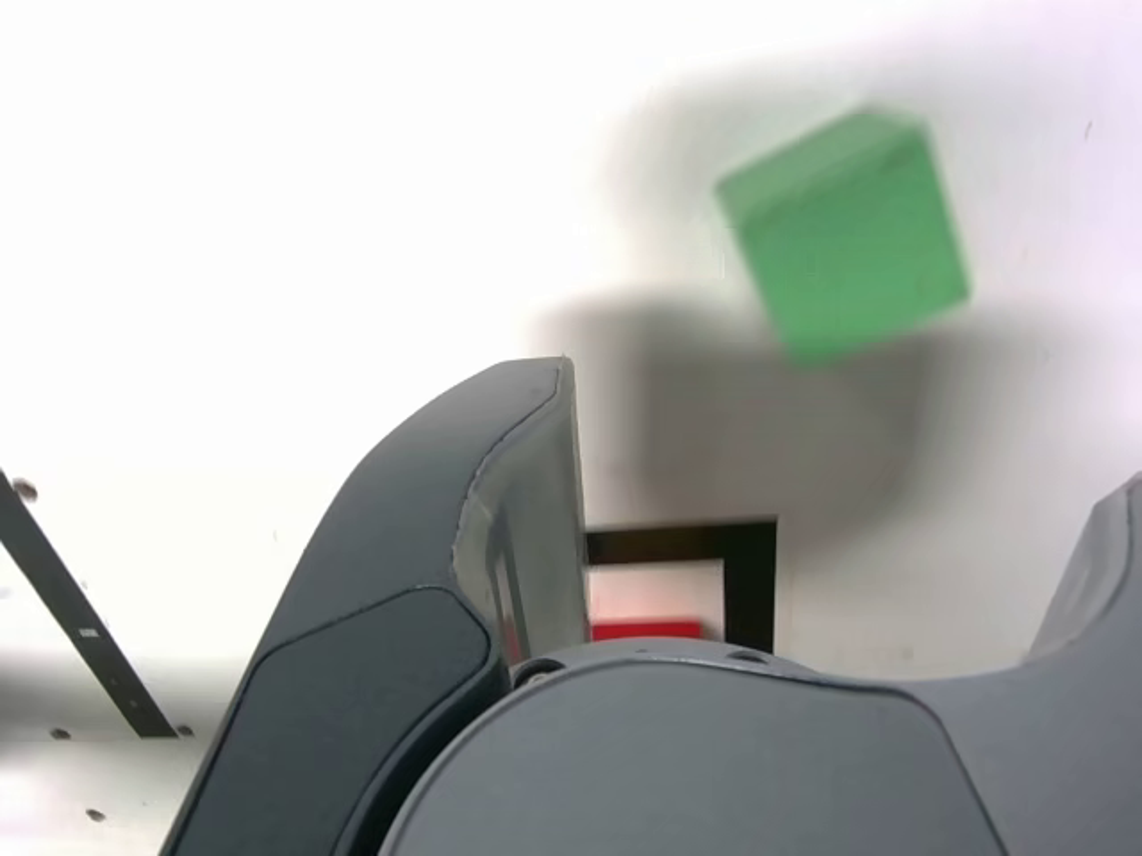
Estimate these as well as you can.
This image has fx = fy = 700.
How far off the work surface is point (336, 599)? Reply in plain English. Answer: Its height is 13.6 cm.
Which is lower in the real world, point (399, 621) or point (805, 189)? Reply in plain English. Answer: It's point (805, 189).
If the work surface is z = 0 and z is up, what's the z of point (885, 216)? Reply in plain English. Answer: It's 4.1 cm up.
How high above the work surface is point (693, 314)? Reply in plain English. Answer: Its height is 0.0 cm.
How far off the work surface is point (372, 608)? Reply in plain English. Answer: Its height is 13.7 cm.
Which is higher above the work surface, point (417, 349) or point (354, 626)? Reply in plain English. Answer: It's point (354, 626).
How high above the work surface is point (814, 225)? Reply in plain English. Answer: It's 4.1 cm up.
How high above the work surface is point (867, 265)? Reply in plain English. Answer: Its height is 4.1 cm.
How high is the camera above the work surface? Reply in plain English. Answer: The camera is at 18.9 cm.
